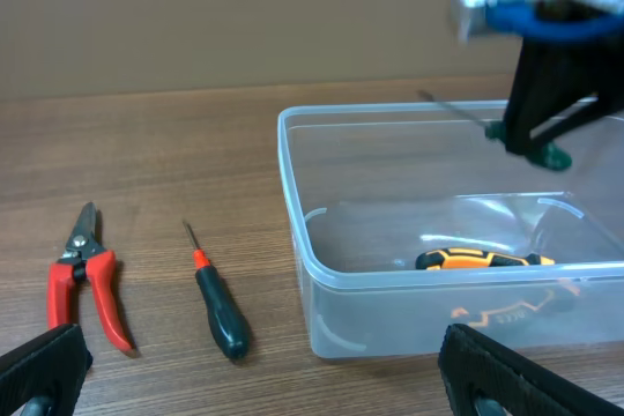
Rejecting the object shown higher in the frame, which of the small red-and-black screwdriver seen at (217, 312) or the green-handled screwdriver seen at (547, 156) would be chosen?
the small red-and-black screwdriver

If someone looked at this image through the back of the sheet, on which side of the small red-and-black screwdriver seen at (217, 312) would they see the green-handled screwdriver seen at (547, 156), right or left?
left

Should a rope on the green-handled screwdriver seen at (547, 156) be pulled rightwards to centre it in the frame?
no

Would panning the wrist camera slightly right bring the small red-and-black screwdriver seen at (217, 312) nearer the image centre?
no

